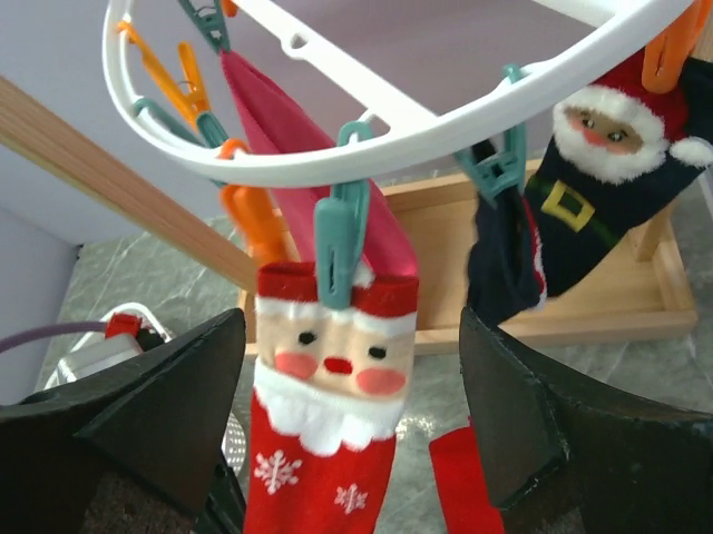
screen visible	no
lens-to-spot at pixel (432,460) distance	482 millimetres
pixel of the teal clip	(340,239)
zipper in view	no
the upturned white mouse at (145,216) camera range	no upturned white mouse visible
